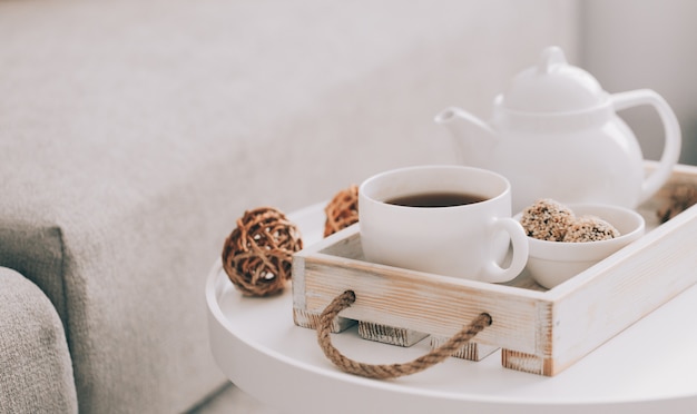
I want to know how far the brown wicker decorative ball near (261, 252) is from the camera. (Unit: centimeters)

108.8 centimeters

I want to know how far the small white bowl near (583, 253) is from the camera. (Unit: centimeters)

100.3 centimeters

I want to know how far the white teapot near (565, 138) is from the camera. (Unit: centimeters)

111.0 centimeters

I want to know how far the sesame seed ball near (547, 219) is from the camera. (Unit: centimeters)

102.6 centimeters

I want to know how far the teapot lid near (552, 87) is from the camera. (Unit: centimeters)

111.7 centimeters

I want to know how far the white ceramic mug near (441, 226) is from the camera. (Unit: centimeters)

96.3 centimeters

